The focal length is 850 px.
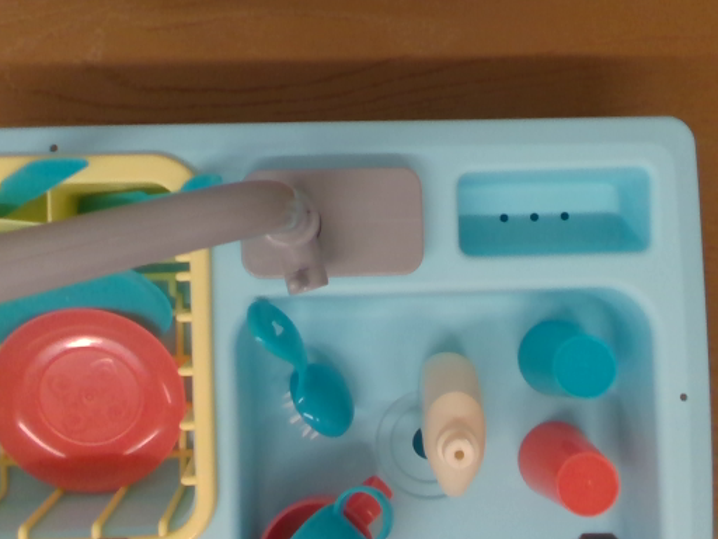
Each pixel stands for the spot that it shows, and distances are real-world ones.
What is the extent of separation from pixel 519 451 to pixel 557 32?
244mm

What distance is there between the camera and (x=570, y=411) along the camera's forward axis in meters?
0.466

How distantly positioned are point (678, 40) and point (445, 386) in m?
0.265

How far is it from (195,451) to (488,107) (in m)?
0.260

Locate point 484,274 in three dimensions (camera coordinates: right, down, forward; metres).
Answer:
(0.060, 0.002, 0.406)

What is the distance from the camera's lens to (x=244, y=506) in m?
0.419

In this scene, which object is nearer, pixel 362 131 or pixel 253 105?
pixel 362 131

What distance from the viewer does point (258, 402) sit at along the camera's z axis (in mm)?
454

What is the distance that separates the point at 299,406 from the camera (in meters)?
0.425

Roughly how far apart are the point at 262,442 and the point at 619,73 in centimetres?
29.7

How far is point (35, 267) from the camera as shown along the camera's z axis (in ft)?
0.710

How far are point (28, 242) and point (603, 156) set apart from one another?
282 mm

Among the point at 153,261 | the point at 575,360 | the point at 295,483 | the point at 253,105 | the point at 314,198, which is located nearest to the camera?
the point at 153,261

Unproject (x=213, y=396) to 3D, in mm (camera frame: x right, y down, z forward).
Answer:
(-68, 59, 399)

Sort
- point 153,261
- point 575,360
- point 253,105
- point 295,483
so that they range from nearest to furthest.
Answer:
point 153,261 → point 575,360 → point 295,483 → point 253,105

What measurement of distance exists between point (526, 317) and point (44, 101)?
0.301 meters

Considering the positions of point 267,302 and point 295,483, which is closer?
point 267,302

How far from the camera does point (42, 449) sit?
44.3cm

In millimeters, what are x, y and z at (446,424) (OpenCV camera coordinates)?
(39, 69, 380)

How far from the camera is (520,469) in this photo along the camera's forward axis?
46.3 cm

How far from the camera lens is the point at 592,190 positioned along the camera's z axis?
44.8cm

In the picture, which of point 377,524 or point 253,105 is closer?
point 377,524

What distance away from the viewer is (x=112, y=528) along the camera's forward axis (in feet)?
1.316
